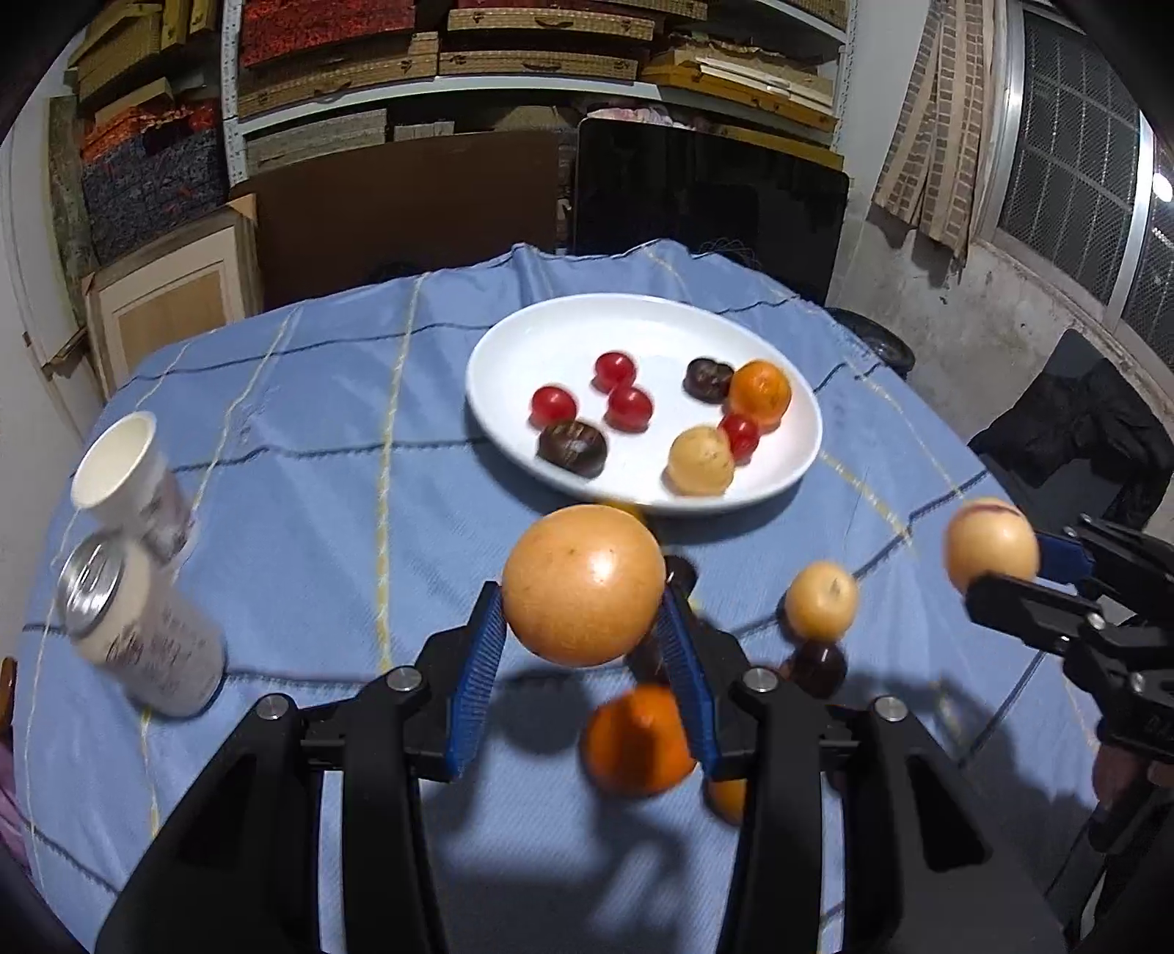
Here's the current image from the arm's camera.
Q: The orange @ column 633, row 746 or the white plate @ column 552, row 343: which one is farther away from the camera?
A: The white plate is the farther one.
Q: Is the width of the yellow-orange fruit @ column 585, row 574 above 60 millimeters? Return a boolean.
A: false
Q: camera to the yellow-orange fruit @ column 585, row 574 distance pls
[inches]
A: Maybe 4.1 inches.
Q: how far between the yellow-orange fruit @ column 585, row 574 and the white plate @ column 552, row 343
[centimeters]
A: My estimate is 29.6 centimeters.
